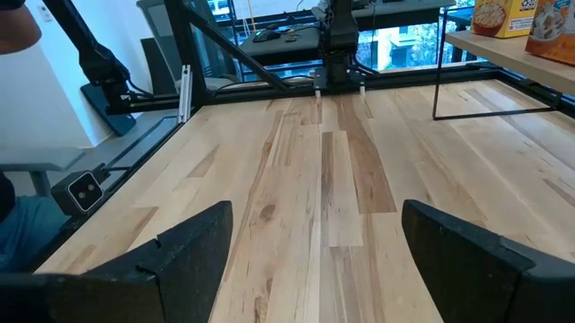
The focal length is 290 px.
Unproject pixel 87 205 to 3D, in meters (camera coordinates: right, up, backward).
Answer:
(-0.281, -0.059, -0.394)

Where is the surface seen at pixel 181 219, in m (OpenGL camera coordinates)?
(-0.144, -0.074, -0.372)

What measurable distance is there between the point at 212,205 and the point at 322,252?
17.0 cm

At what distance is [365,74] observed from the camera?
0.75 meters

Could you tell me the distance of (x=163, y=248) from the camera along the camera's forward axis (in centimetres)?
6.9

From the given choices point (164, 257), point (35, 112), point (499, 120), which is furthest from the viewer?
point (35, 112)

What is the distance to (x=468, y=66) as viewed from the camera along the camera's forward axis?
726 millimetres

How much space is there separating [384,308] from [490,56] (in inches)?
11.77

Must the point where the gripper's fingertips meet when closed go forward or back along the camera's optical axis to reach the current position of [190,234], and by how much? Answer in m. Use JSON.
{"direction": "back", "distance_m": 0.032}

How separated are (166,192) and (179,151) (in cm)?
14.0

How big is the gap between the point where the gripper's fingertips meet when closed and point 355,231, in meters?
0.22

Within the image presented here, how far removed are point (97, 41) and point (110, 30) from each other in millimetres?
2889

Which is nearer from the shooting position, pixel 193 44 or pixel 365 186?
pixel 365 186

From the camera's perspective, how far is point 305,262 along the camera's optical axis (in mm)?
288

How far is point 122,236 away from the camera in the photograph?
1.170 feet

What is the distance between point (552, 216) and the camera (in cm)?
29.9

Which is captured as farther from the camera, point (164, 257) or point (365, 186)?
point (365, 186)

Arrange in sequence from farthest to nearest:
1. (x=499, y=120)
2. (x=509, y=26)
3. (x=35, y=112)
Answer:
(x=35, y=112) → (x=499, y=120) → (x=509, y=26)

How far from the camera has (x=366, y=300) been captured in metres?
0.25

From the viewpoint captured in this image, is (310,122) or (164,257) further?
(310,122)

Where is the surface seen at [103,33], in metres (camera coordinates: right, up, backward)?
(-1.934, 1.304, -2.939)

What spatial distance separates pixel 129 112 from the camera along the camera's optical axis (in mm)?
822

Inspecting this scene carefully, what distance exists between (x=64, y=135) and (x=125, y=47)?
115.6cm

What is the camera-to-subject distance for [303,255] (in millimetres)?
297

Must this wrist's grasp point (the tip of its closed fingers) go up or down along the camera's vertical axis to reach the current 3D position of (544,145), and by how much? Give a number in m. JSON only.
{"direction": "up", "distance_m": 0.041}

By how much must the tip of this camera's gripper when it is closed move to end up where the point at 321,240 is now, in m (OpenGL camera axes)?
(0.019, -0.066, -0.202)

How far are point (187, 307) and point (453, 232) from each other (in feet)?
0.23
